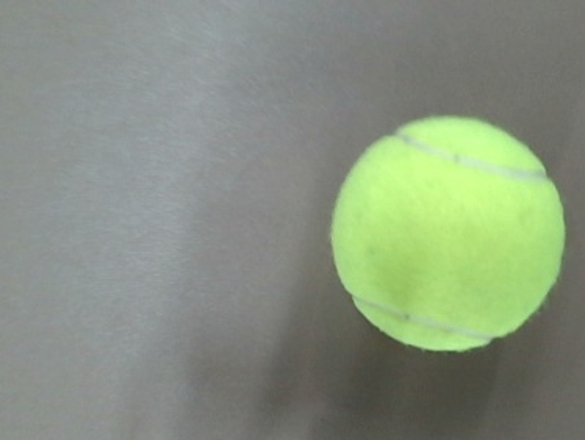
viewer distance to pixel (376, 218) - 16.2 cm
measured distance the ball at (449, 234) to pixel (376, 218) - 2.0 cm
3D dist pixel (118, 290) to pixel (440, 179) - 11.4 cm
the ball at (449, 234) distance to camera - 15.6 cm
